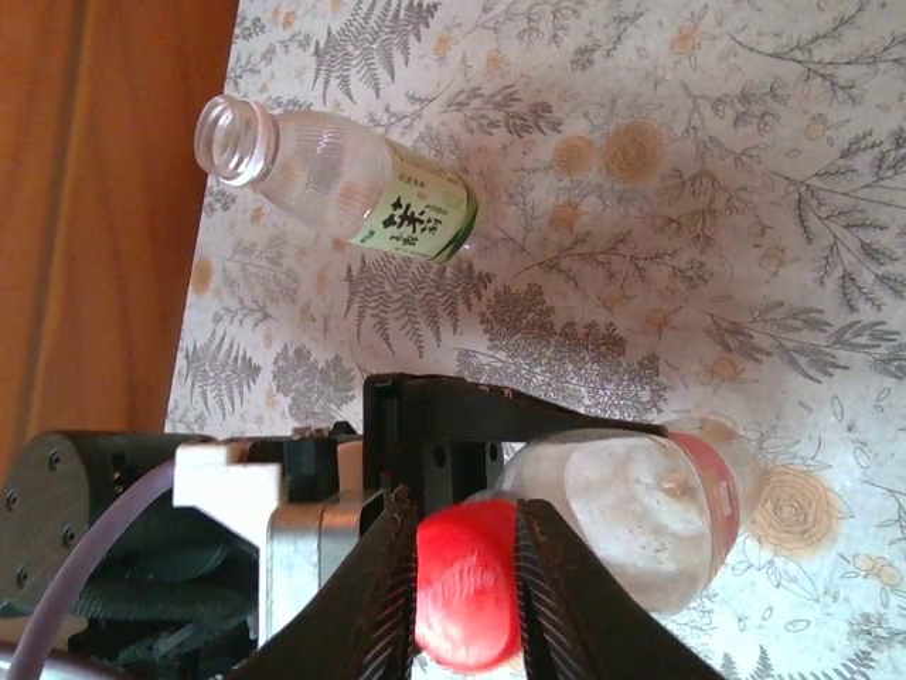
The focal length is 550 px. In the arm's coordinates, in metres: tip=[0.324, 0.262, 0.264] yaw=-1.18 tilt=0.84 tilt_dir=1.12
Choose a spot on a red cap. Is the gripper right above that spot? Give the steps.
Red cap: at (460, 602)
Where the gripper would land: (517, 514)
Offset right in the picture ~ -0.008 m
Offset up in the picture ~ -0.016 m
Picture right, in the arm's axes = (cos(yaw), sin(yaw)) = (cos(-1.18), sin(-1.18)) = (0.381, -0.925)
Picture up, in the arm's axes = (-sin(yaw), cos(yaw)) = (0.925, 0.381)
Move = offset right * picture right + offset up * picture up = -0.008 * (0.381, -0.925) + (-0.016) * (0.925, 0.381) = (-0.018, 0.001) m
Goal = tip + move = (0.324, 0.262) + (-0.018, 0.001) = (0.306, 0.263) m
Length of the move = sqrt((-0.018)**2 + 0.001**2) = 0.018 m
Lined up (within 0.02 m)? 0.018 < 0.02, so yes
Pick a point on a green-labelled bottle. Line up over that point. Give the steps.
Green-labelled bottle: at (340, 184)
Where the gripper would land: (517, 514)
Offset right in the picture ~ -0.155 m
Offset up in the picture ~ 0.140 m
Picture right, in the arm's axes = (cos(yaw), sin(yaw)) = (cos(-1.18), sin(-1.18)) = (0.381, -0.925)
Picture up, in the arm's axes = (-sin(yaw), cos(yaw)) = (0.925, 0.381)
Move = offset right * picture right + offset up * picture up = -0.155 * (0.381, -0.925) + 0.140 * (0.925, 0.381) = (0.070, 0.197) m
Goal = tip + move = (0.324, 0.262) + (0.070, 0.197) = (0.394, 0.459) m
Length of the move = sqrt(0.070**2 + 0.197**2) = 0.209 m
Lined up to begin with (within 0.02 m)? 0.209 >= 0.02, so no
